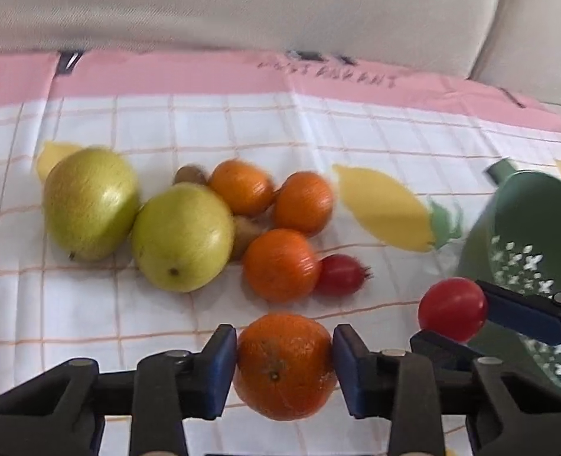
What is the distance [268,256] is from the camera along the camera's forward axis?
0.889 ft

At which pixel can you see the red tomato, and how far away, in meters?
(453, 309), 0.178 meters

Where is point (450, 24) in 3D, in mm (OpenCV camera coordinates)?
(234, -281, 530)

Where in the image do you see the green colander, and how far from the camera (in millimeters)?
(553, 250), 366 millimeters

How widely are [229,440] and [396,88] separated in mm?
414

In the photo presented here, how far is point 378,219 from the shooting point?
0.352 meters

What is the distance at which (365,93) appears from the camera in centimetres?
46.0

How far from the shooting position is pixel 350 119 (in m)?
0.422

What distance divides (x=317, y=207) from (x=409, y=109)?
0.236 metres

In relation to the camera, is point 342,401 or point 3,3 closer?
point 342,401

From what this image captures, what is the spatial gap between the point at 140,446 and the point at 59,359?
0.206 metres

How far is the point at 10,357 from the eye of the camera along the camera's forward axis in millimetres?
224

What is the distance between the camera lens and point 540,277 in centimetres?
37.5

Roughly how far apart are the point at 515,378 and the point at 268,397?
0.076m

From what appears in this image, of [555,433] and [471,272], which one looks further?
[471,272]

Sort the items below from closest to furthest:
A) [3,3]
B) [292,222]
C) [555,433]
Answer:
[555,433]
[292,222]
[3,3]

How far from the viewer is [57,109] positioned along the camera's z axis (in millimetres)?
341

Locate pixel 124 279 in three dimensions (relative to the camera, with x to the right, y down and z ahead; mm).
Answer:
(-102, 33, 275)

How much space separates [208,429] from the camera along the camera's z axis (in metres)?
0.237
